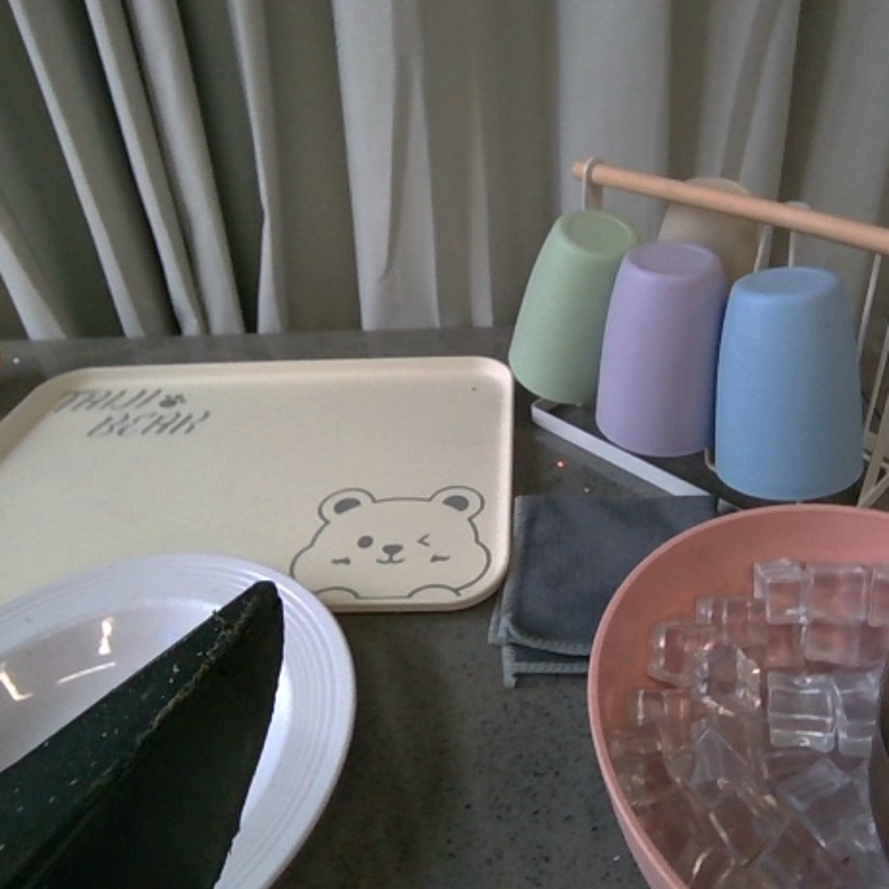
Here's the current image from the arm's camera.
Would the cream bear tray located at (355, 475) be too far away for the gripper fingertips to reach if they can move at most 780 mm in a straight line? Yes or no?
No.
Which direction, right or left, gets the cream bear tray located at (355, 475) over to the white plate located at (26, 666)?
Left.
Starting from the white plate located at (26, 666), which way in the image do you go to reach the cream bear tray located at (355, 475): up or down?
Up.
